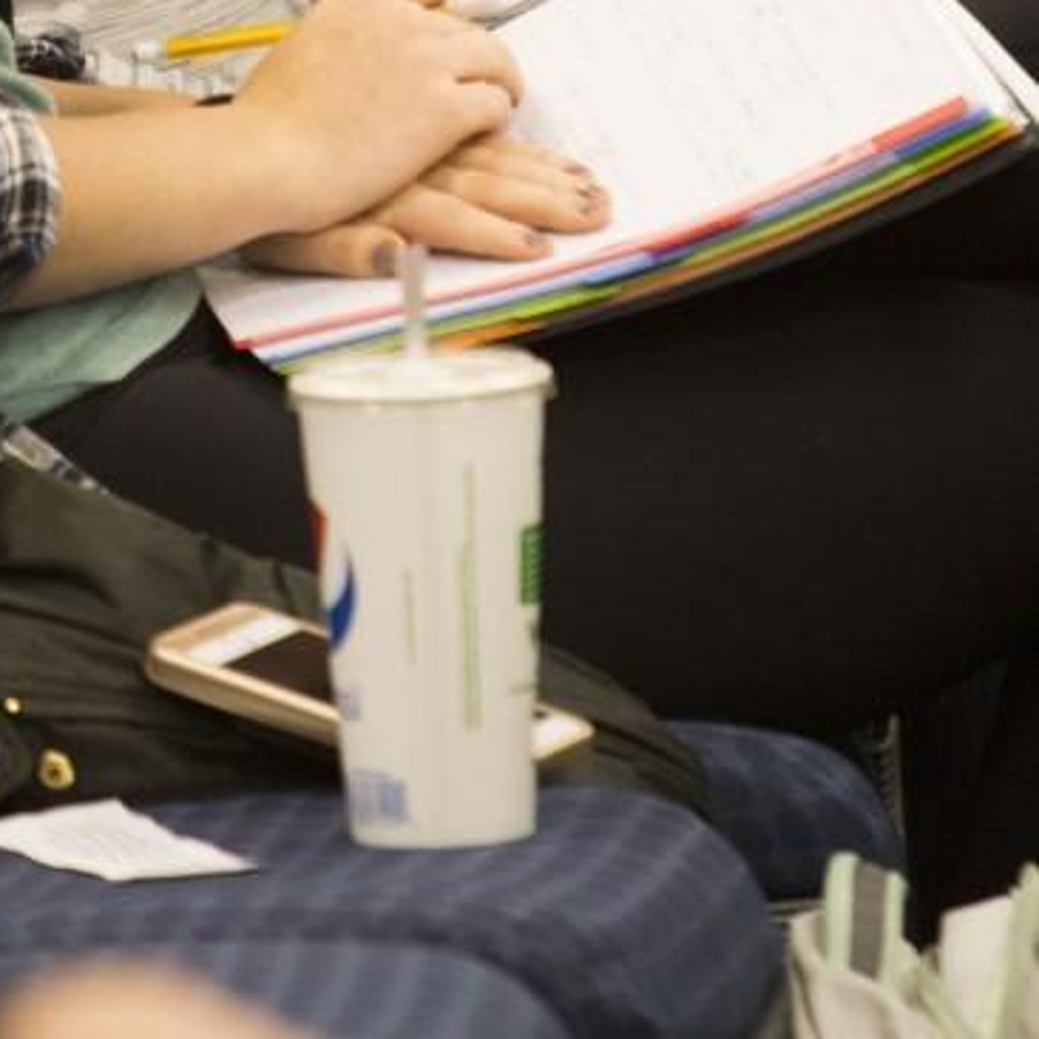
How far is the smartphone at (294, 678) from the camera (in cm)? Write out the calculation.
Edges: (161, 633), (550, 765)
Physical span across the line of sight ≈ 15.6 cm
Apparent span = √((550 - 161)² + (765 - 633)²) = 411 px
Focal length ≈ 13270 px
Distance from the camera = focal length × physical span / apparent span = 13270 × 15.6 / 411 = 503.7 cm
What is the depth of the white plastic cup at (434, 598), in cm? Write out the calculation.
Edges: (419, 348), (419, 851)
Physical span across the line of sight ≈ 18.7 cm
Apparent span = 851 - 348 = 503 px
Distance from the camera = focal length × physical span / apparent span = 13270 × 18.7 / 503 = 493.3 cm
